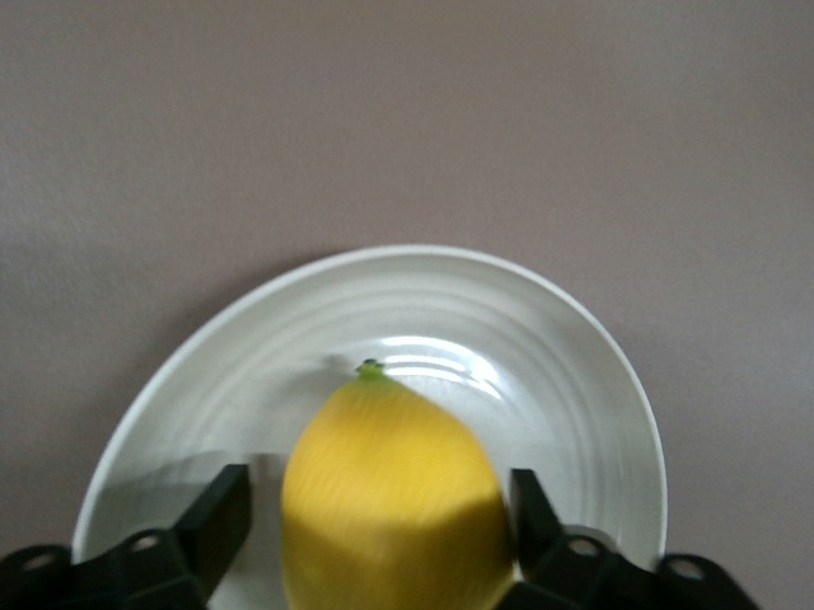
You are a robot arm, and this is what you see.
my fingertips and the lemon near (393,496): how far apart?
0.040 m
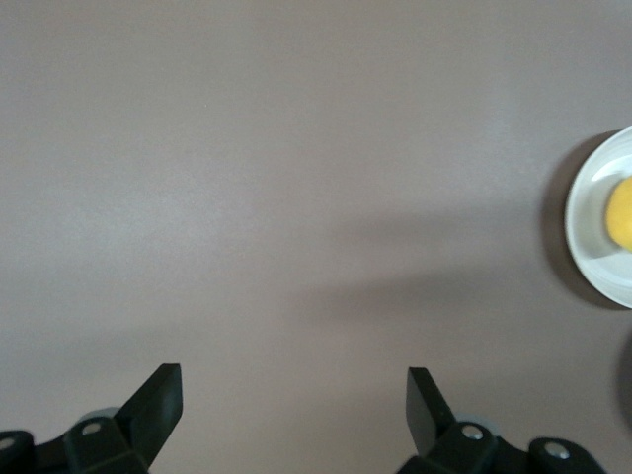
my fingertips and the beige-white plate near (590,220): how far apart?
0.393 m
